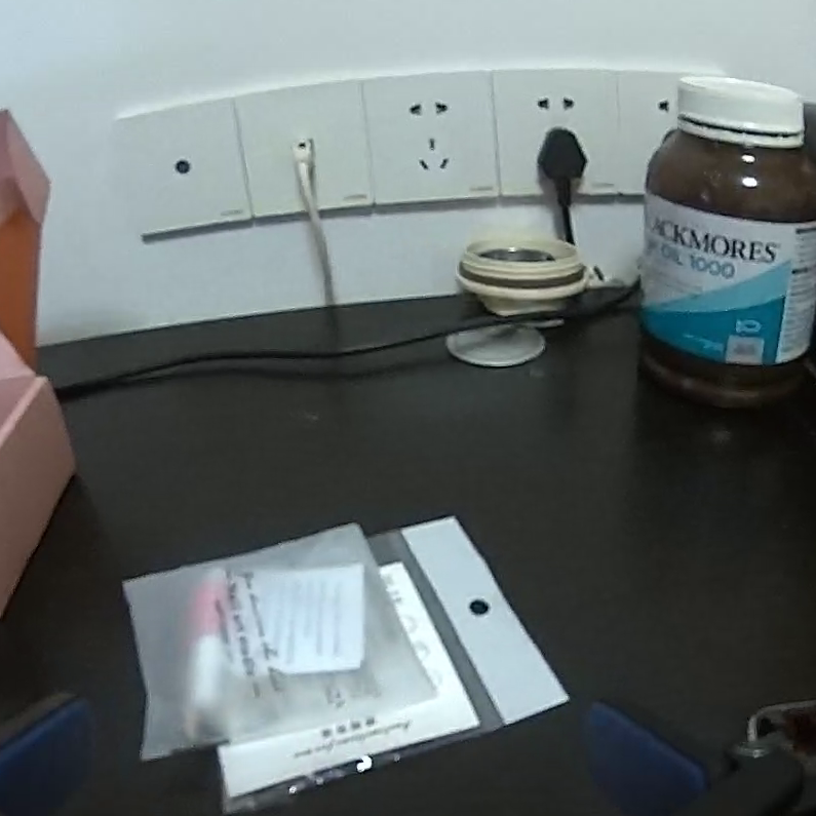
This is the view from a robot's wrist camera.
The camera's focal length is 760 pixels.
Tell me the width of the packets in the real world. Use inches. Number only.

3.8

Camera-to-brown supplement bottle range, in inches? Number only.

12.0

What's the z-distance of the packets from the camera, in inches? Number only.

10.5

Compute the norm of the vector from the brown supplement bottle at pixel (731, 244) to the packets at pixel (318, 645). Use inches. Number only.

10.2

